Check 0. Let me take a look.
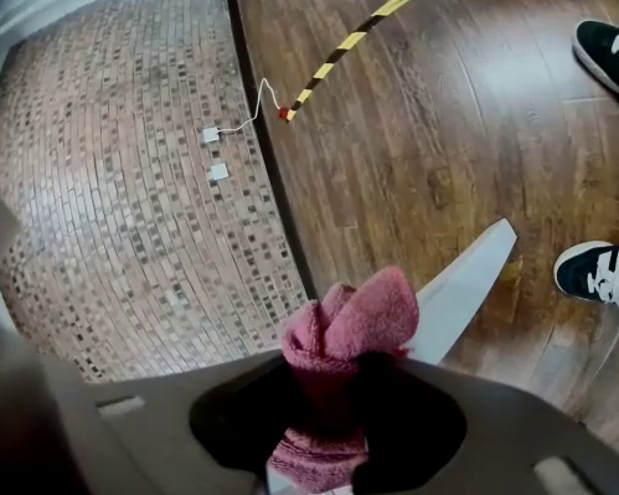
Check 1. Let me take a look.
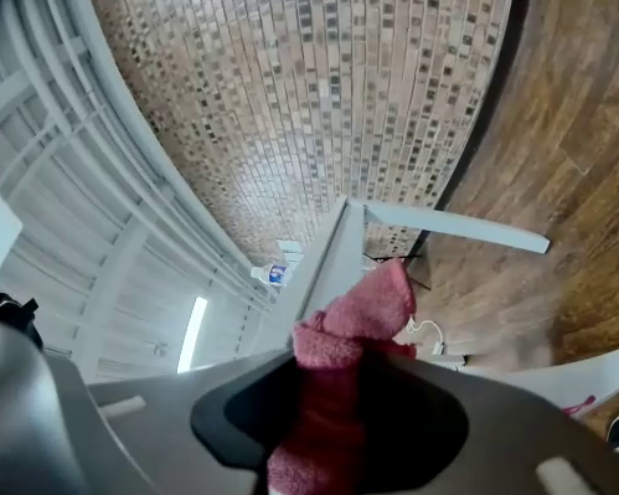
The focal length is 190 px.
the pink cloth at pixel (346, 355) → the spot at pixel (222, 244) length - 284 cm.
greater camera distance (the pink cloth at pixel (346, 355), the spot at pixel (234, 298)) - The spot at pixel (234, 298).
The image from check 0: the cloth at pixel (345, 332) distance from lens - 8 cm.
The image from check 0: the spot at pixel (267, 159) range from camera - 122 cm.
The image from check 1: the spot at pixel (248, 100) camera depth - 96 cm.
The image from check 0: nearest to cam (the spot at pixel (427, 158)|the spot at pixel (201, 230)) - The spot at pixel (427, 158).
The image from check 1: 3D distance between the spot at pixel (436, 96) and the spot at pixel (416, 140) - 29 cm.
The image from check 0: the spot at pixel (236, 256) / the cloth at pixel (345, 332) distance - 121 cm.
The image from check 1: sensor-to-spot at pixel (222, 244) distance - 262 cm.
